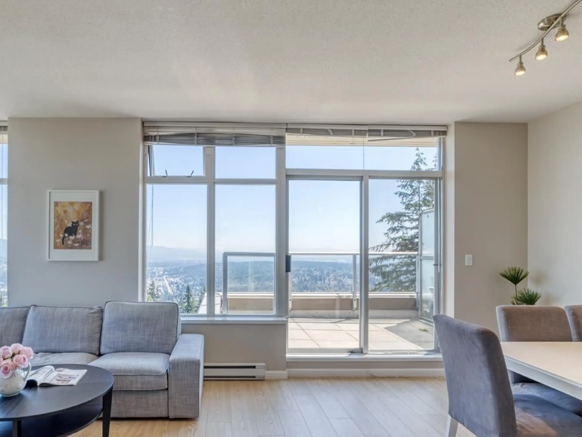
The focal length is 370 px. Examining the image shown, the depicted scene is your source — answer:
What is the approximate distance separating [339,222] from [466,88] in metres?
1.70

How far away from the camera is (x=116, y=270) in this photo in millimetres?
3597

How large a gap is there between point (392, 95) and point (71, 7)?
2556 mm

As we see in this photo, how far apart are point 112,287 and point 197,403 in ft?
5.00

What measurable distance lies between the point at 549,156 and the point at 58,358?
4.99 meters

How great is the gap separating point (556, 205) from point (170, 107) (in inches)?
151

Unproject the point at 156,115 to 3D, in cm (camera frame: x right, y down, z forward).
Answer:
(-139, -104, 372)

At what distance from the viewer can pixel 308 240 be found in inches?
166

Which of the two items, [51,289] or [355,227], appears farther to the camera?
[355,227]

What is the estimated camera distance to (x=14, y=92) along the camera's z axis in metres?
2.99

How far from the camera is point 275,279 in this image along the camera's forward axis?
4.06m

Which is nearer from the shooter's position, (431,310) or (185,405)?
(185,405)

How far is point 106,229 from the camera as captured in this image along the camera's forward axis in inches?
142

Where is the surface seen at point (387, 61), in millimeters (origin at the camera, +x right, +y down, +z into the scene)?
(643, -1089, 2817)

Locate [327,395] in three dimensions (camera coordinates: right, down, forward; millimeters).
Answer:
(310, 1658, 3484)

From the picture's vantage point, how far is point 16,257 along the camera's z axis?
344 cm

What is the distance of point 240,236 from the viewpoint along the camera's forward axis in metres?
4.06

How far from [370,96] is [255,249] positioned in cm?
186

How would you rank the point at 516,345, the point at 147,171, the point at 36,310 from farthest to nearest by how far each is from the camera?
the point at 147,171 → the point at 36,310 → the point at 516,345

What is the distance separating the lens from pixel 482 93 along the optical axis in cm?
353

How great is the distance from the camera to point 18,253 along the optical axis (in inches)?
136

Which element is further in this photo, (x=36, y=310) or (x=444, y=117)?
(x=444, y=117)

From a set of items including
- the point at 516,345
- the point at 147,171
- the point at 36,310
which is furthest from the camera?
the point at 147,171
